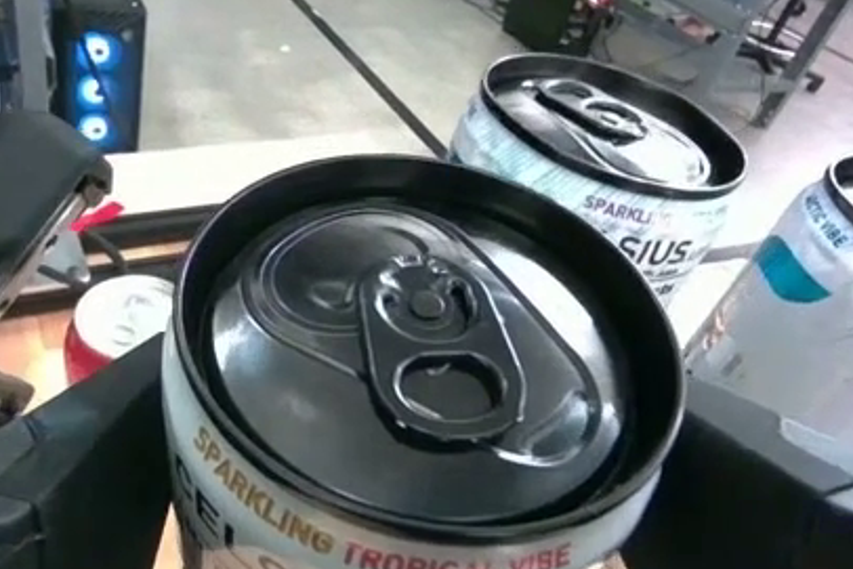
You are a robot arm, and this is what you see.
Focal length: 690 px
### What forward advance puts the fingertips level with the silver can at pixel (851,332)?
about 15 millimeters

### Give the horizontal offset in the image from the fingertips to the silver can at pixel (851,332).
right: 85 millimeters

